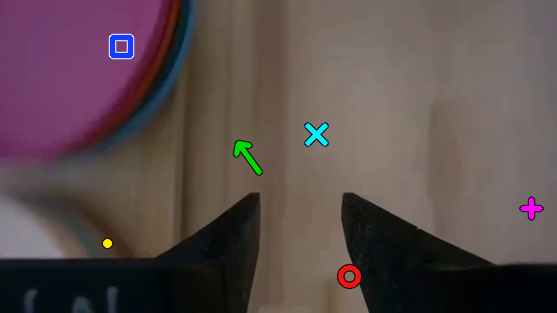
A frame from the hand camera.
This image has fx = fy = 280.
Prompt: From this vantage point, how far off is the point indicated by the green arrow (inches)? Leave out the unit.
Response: 8.6

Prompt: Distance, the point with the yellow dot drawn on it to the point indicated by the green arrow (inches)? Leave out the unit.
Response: 4.3

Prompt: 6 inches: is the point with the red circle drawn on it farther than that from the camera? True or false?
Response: True

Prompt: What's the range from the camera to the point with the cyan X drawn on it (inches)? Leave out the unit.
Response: 8.4

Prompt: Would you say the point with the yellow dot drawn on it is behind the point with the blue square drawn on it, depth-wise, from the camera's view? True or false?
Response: True

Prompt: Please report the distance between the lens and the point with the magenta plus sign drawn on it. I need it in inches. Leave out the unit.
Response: 7.8

